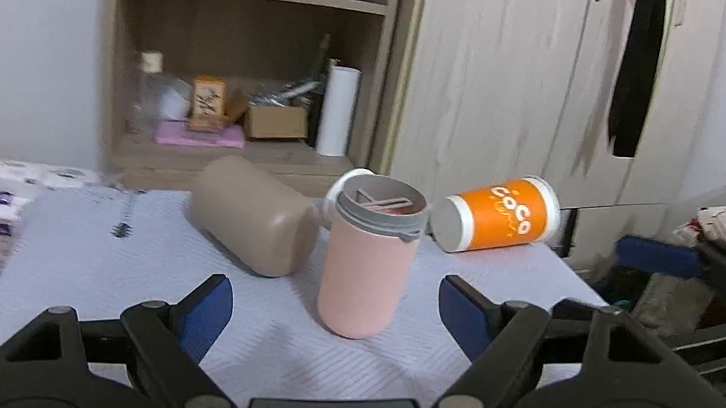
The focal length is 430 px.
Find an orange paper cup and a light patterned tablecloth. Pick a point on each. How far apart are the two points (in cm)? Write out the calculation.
Orange paper cup: pixel (496, 213), depth ≈ 44.3 cm
Light patterned tablecloth: pixel (94, 263), depth ≈ 33.5 cm
Gap across the image ≈ 38.9 cm
Depth gap = 44.3 − 33.5 = 10.8 cm
Distance = √(gap across the image² + depth gap²) = √(38.9² + 10.8²) = 40.4 cm
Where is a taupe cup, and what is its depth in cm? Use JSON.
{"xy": [252, 223], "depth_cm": 34.6}
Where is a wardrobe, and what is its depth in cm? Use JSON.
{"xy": [527, 55], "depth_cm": 76.0}
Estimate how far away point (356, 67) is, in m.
0.862
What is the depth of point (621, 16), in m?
0.775
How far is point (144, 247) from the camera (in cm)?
37.2
